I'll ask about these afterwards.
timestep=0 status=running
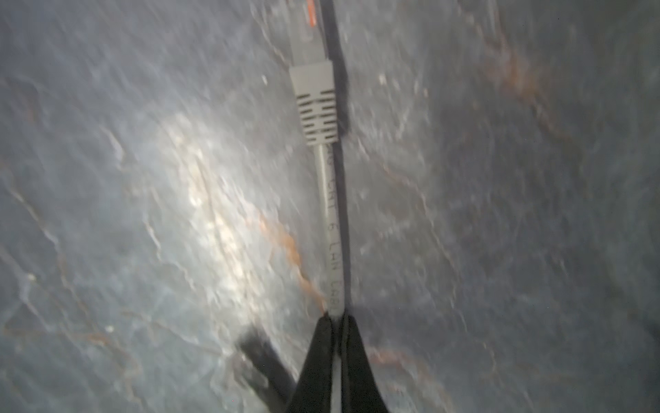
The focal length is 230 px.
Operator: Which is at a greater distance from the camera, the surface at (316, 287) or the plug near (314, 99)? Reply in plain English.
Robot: It would be the surface at (316, 287).
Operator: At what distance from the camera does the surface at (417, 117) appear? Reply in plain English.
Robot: I'd say 8.2cm.
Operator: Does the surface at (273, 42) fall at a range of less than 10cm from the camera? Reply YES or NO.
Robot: YES
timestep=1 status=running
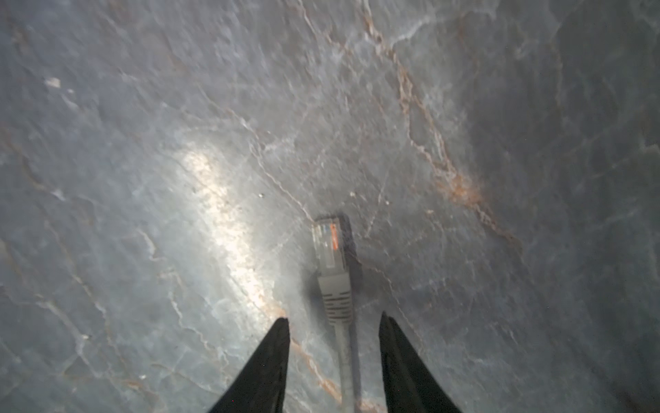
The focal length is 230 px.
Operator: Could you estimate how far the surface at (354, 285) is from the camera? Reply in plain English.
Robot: Around 10.8cm.
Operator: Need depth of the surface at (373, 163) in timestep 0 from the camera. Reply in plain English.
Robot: Approximately 8.5cm.
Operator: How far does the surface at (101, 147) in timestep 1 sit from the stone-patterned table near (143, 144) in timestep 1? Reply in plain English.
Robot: 1.9cm or so.
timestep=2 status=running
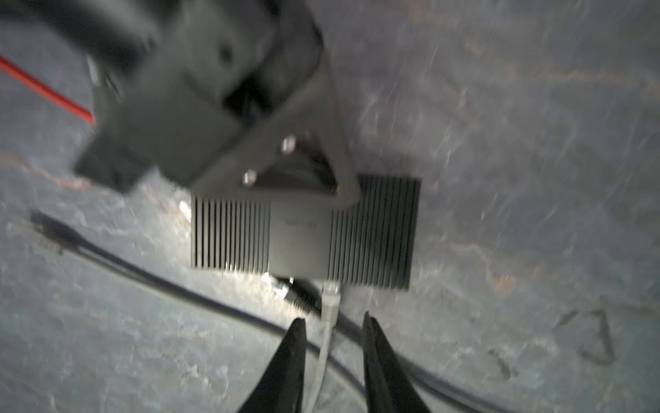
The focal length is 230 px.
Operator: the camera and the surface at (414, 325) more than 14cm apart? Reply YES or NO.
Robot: YES
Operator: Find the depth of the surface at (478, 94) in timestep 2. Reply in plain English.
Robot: About 15.2cm from the camera.
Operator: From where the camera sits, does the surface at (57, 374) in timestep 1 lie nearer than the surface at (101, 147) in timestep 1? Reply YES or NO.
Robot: NO
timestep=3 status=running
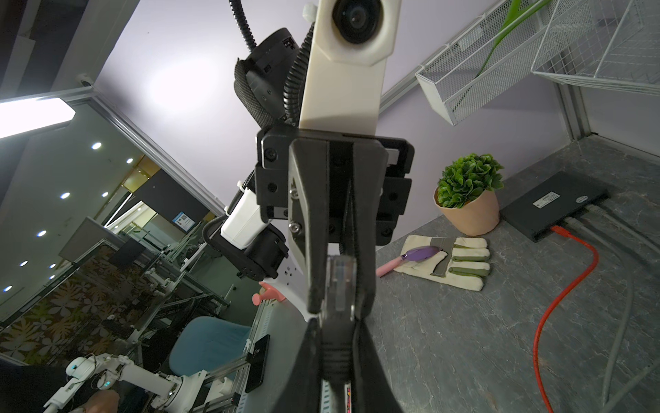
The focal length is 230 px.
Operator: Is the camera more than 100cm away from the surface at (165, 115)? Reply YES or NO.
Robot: NO
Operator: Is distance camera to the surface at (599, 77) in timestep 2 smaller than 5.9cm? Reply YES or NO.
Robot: NO
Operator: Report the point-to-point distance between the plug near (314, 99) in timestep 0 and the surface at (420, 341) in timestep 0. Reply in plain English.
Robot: The distance is about 10.0cm.
